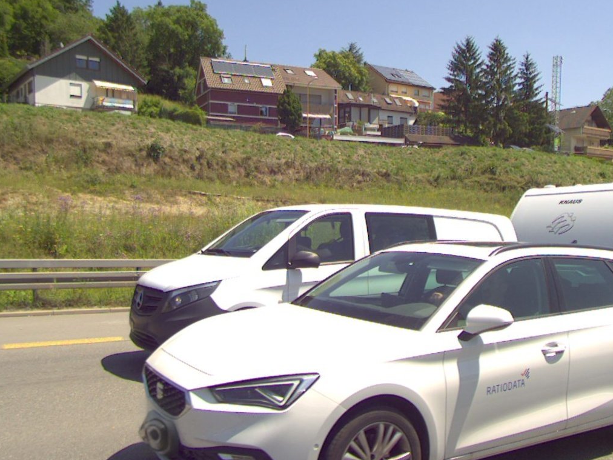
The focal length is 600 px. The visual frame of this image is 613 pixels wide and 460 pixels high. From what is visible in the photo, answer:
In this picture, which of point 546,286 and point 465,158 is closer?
point 546,286

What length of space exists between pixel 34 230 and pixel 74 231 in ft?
3.90

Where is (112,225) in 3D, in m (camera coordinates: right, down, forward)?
(-5.64, -0.14, 17.33)

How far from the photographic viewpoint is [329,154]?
50.9 meters

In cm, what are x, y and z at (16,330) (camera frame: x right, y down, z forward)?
(-415, 138, 849)

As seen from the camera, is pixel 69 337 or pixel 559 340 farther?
pixel 69 337

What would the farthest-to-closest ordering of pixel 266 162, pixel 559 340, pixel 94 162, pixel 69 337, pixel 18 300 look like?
pixel 266 162 > pixel 94 162 > pixel 18 300 > pixel 69 337 > pixel 559 340

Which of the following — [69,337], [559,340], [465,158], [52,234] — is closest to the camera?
[559,340]

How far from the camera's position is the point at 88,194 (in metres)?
33.9

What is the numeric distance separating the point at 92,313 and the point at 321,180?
123ft

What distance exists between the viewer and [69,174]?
3537 cm

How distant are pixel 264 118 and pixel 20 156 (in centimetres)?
3648

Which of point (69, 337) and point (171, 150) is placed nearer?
point (69, 337)

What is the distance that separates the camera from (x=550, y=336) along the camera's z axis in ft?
12.3

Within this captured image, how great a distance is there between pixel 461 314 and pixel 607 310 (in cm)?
114

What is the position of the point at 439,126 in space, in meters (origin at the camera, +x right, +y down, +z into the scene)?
(17.07, -12.82, 76.96)

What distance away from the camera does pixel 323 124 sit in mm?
75712

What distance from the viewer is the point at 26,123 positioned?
122 feet

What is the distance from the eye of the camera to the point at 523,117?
7696cm

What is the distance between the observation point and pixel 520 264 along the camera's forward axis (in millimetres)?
4469

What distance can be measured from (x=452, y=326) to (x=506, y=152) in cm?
5475

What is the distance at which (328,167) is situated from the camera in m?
49.1

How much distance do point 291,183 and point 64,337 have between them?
3780cm
